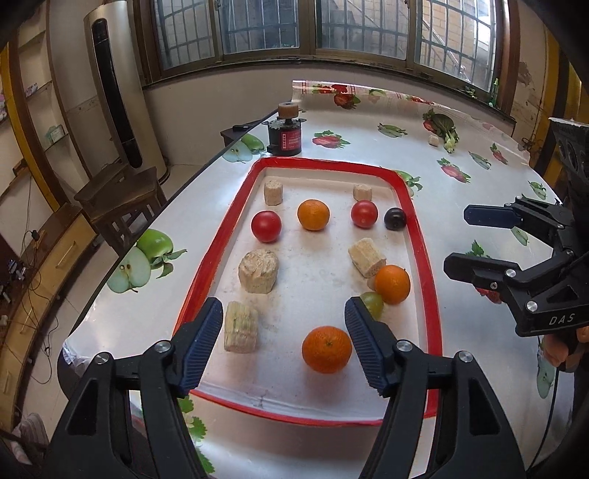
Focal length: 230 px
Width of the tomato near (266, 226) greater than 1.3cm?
yep

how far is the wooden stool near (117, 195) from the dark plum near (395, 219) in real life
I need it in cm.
Approximately 113.1cm.

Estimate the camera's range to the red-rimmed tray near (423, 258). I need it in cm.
Its depth is about 19.2cm.

